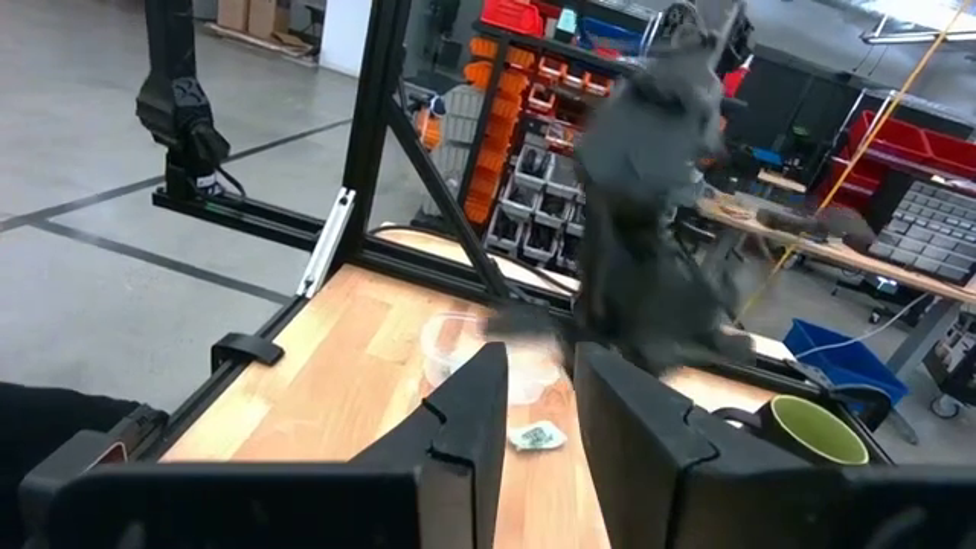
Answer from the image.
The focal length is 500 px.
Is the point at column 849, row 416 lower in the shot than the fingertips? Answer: yes
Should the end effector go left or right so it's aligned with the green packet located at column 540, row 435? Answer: right
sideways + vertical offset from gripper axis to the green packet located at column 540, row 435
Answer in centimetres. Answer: 3.9 to the right and 26.2 down
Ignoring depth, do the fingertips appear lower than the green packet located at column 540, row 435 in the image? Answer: no
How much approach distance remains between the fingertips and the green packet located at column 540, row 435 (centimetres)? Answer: 30.3
